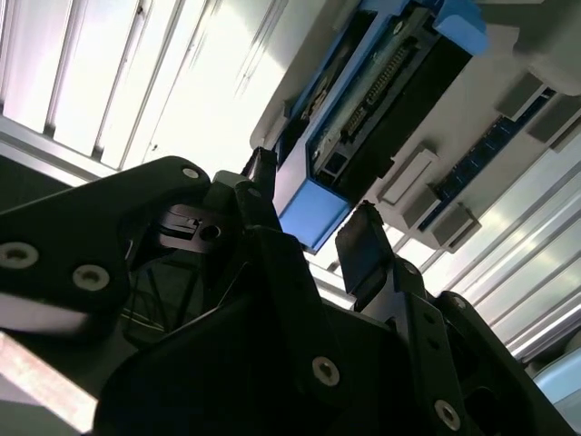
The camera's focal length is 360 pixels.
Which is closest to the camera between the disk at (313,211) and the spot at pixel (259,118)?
the disk at (313,211)
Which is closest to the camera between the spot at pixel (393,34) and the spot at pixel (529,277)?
the spot at pixel (393,34)
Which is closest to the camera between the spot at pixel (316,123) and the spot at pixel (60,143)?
the spot at pixel (316,123)
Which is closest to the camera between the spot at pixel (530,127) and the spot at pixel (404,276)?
the spot at pixel (404,276)
